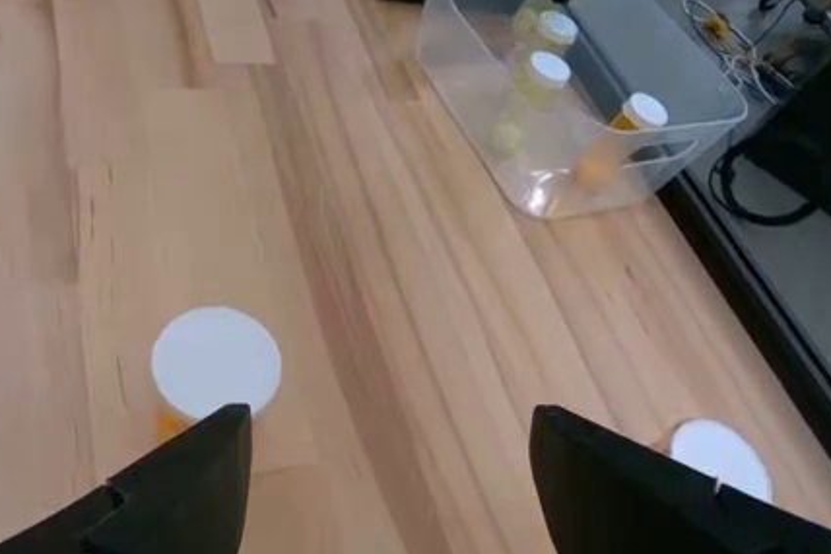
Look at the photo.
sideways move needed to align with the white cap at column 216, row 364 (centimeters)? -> That's 5.4 centimeters left.
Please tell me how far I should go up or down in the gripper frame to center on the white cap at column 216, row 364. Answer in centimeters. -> Move the gripper 3.5 centimeters down.
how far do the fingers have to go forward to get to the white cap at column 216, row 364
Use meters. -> 0.103 meters or so.
